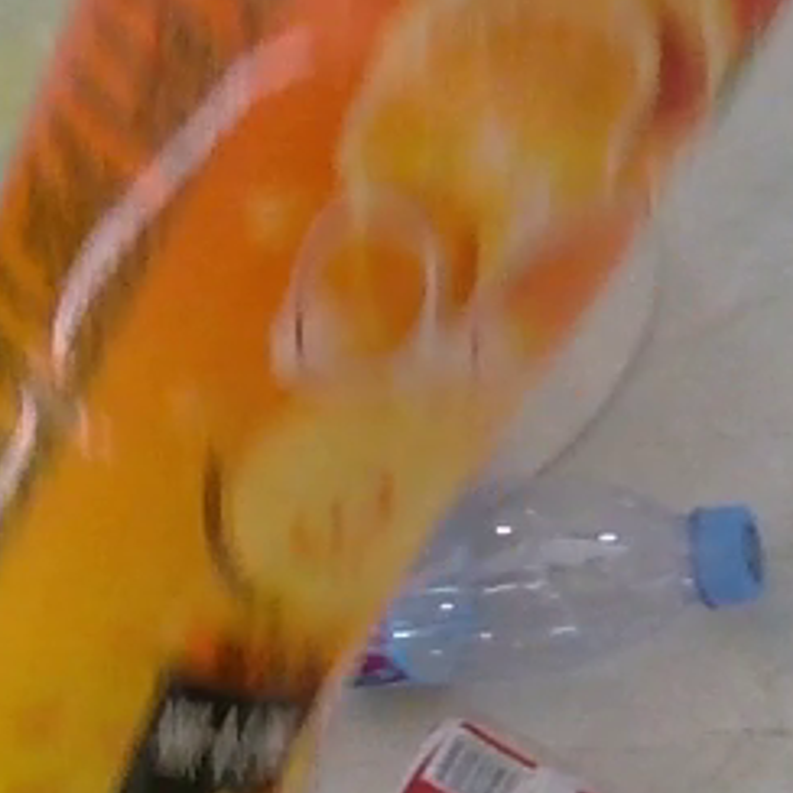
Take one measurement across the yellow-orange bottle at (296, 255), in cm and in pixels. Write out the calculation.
Actual span ≈ 5.2 cm
Opposite edges: (44, 99), (519, 393)
Apparent span = √((519 − 44)² + (393 − 99)²) = 559 px
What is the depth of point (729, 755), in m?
0.40
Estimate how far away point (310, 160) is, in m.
0.11
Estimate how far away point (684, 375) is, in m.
0.49
